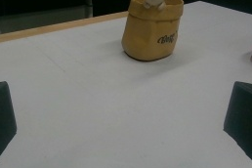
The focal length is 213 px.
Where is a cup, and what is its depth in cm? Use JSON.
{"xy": [151, 29], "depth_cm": 28.6}
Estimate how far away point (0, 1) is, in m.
1.437
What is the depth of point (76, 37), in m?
0.390
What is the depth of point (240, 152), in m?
0.184
